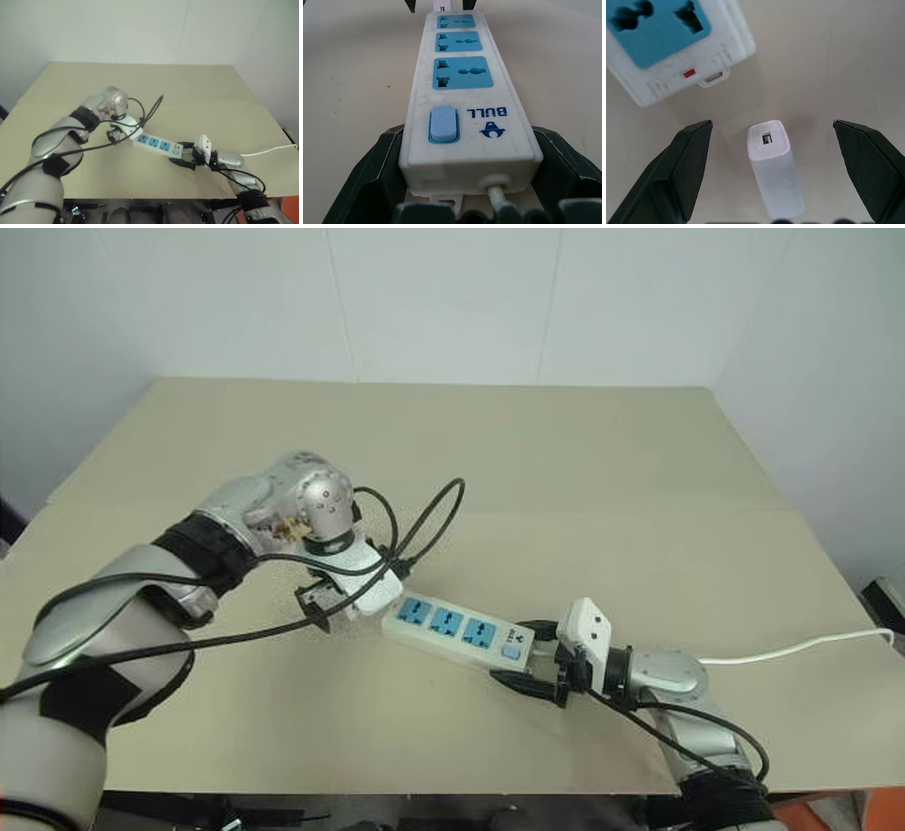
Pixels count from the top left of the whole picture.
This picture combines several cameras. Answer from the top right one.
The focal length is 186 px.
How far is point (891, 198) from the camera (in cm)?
6.2
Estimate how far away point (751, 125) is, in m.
0.13
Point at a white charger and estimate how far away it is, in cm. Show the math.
Location: (770, 154)
Edges: (755, 176), (794, 166)
Size in pixels = sqrt((794 - 755)^2 + (176 - 166)^2) = 40 px
Real size ≈ 2.3 cm
Distance from the camera = focal length * real size / size in pixels = 186 * 2.3 / 40 = 10.7 cm
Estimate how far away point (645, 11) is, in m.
0.07
